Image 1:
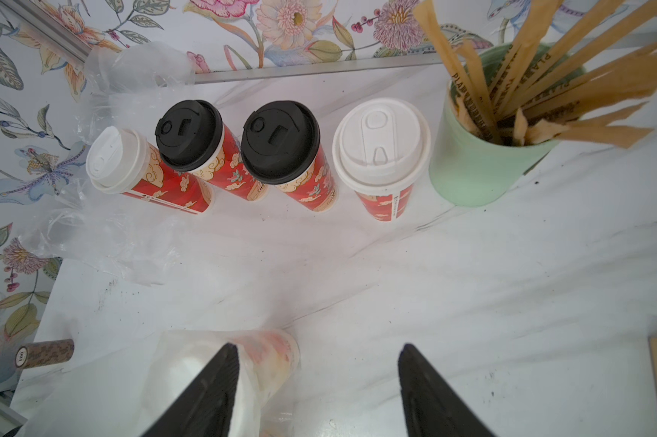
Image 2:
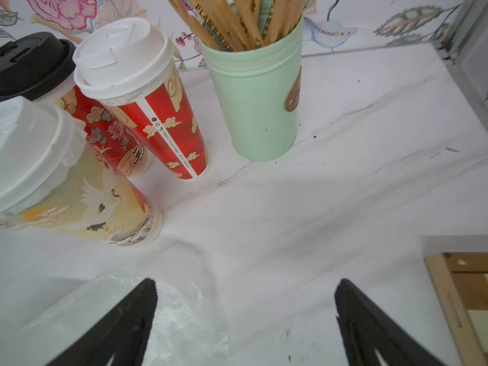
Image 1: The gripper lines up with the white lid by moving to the left.
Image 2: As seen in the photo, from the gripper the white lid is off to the left.
